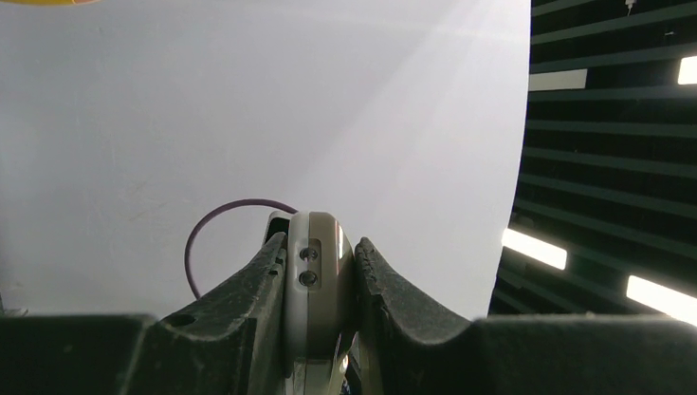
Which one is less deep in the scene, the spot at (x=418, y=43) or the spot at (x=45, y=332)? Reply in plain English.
It looks like the spot at (x=45, y=332) is nearer.

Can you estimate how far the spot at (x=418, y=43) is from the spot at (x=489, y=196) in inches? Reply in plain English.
Close to 14.0 in.

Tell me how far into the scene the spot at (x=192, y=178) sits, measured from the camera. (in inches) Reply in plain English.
Somewhere near 27.1 in.

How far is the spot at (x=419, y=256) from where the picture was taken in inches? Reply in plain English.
Maybe 34.5 in.

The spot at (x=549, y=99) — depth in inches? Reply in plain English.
Looks like 94.0 in.

